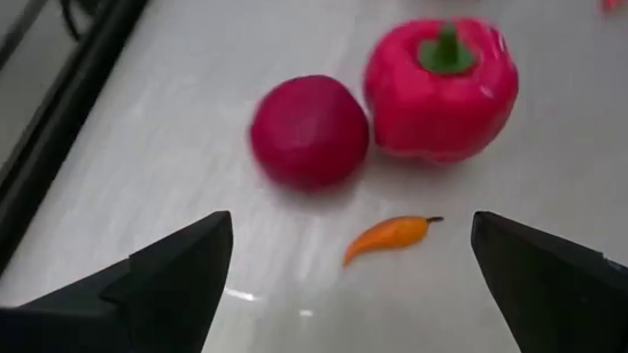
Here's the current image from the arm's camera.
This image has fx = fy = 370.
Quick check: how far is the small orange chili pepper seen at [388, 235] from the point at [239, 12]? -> Straight line: 197 millimeters.
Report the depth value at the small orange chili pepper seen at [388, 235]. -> Maybe 209 millimeters.
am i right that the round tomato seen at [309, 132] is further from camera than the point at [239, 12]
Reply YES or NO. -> NO
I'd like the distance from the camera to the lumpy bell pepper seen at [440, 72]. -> Estimated at 166 millimeters.
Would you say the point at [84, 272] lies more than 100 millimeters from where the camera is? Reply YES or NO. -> YES
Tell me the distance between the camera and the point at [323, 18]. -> It's about 270 millimeters away.
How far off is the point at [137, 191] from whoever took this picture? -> It's roughly 237 millimeters from the lens.
